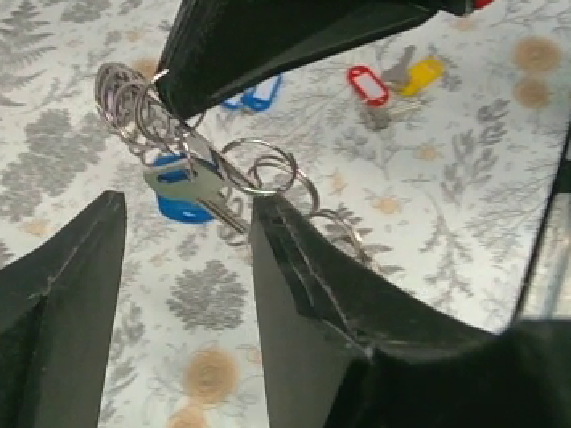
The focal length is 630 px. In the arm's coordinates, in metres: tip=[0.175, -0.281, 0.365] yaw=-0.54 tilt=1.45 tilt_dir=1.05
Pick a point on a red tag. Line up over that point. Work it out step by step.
Red tag: at (369, 87)
Spot straight below the gripper: (275, 418)
Offset right in the picture: about 0.102 m
Offset up in the picture: about 0.265 m
Picture right, in the arm's axes = (cos(yaw), sin(yaw)) = (cos(-0.54), sin(-0.54)) = (0.858, -0.514)
Picture up, in the arm's axes = (-sin(yaw), cos(yaw)) = (0.514, 0.858)
Move = offset right * picture right + offset up * picture up = 0.102 * (0.858, -0.514) + 0.265 * (0.514, 0.858) = (0.224, 0.175) m
Target = tip + move = (0.175, -0.281) + (0.224, 0.175) = (0.399, -0.106) m
Length of the move = sqrt(0.224^2 + 0.175^2) = 0.284 m
Lined up already (within 0.02 m)? 0.284 >= 0.02, so no
